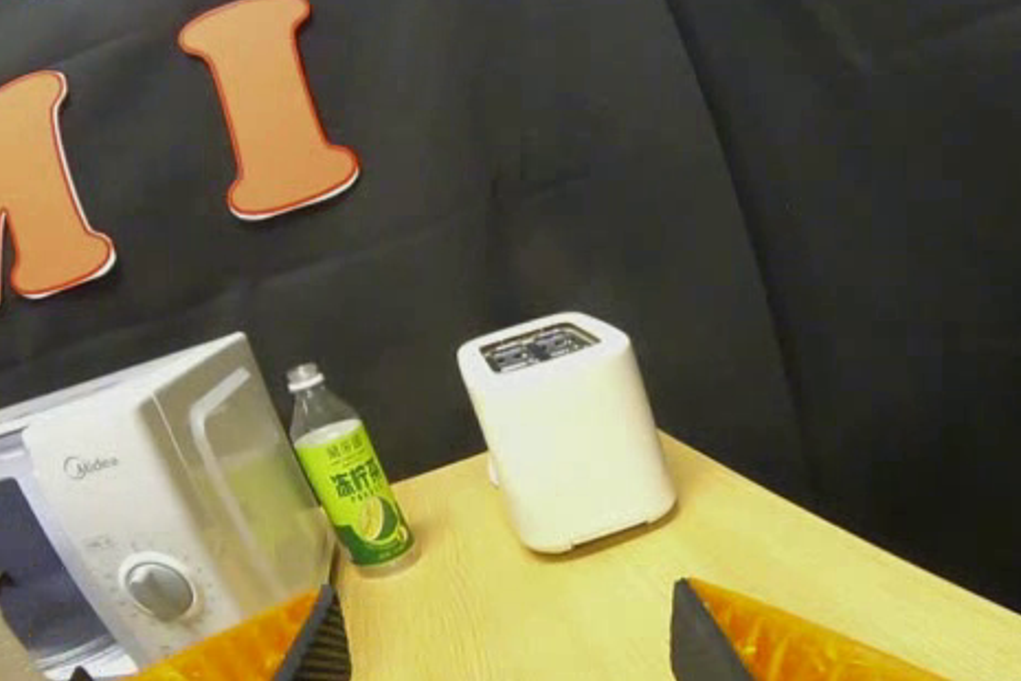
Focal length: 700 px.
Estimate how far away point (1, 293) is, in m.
0.726
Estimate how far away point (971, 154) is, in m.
0.558
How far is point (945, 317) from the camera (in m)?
0.637
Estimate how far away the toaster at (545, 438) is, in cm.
51.9
